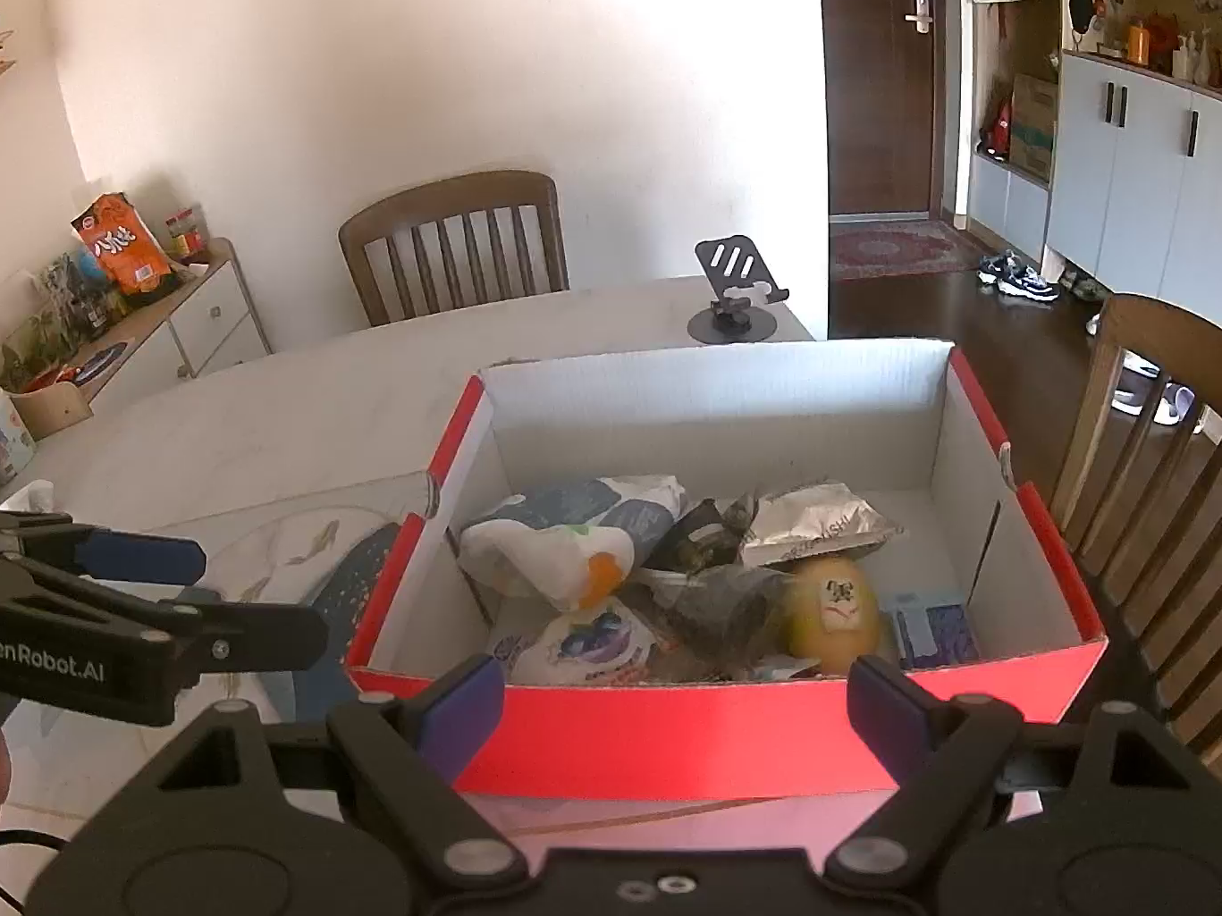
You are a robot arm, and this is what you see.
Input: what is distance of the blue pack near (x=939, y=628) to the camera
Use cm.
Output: Around 31.8 centimeters
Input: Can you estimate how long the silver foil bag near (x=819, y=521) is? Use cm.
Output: Around 7.1 centimeters
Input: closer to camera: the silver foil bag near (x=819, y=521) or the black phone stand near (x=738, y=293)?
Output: The silver foil bag
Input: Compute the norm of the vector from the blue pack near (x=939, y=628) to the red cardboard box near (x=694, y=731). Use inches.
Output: Around 6.2 inches
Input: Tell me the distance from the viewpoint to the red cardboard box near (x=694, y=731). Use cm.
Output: Around 22.7 centimeters
